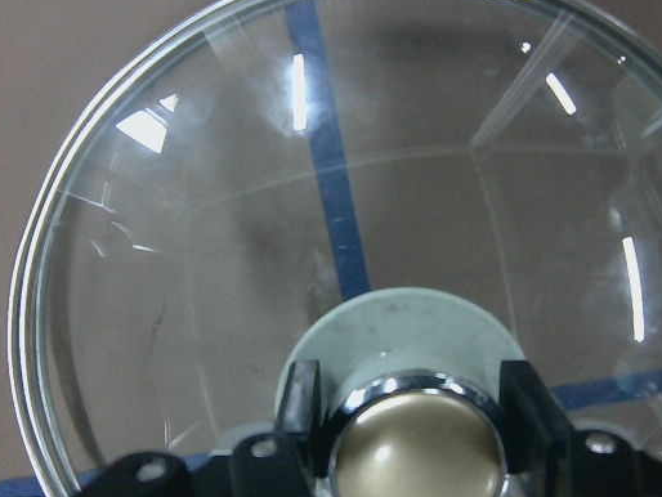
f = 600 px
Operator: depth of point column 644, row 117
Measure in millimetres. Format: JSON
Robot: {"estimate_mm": 182}
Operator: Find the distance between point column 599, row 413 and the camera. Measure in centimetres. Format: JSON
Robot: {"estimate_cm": 20.1}
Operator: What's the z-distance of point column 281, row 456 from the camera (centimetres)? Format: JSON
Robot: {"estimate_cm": 10.7}
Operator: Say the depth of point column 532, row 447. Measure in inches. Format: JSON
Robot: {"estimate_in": 4.4}
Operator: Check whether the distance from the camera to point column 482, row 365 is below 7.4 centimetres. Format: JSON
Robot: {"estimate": false}
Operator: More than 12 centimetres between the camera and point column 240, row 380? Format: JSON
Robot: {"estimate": true}
